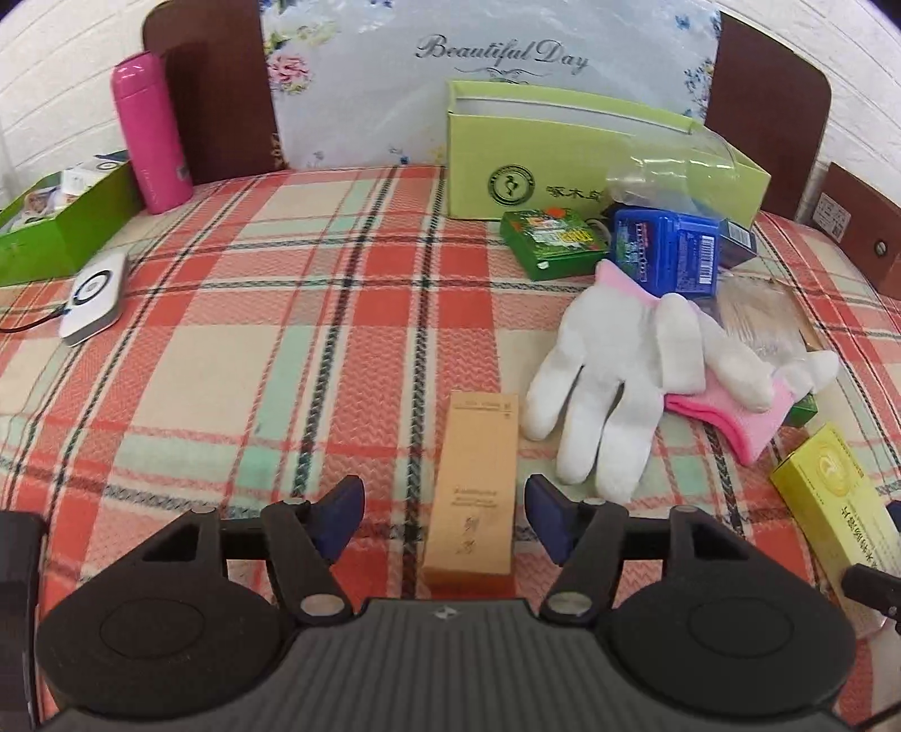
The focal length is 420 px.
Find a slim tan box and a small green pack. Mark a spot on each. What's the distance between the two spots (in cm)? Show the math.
Slim tan box: at (471, 530), depth: about 13.9 cm
Small green pack: at (552, 242), depth: about 26.3 cm
Offset in the image plane: about 15.7 cm
Depth offset = 26.3 - 13.9 = 12.4 cm
Straight-line distance = sqrt(offset in the image plane^2 + depth offset^2) = sqrt(15.7^2 + 12.4^2) = 20.0 cm
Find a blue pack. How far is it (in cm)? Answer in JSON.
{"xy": [668, 250], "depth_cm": 21.2}
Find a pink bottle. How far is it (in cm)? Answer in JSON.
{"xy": [157, 181], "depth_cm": 34.6}
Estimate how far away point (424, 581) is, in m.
0.146
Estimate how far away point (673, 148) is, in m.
0.199
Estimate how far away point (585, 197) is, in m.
0.287
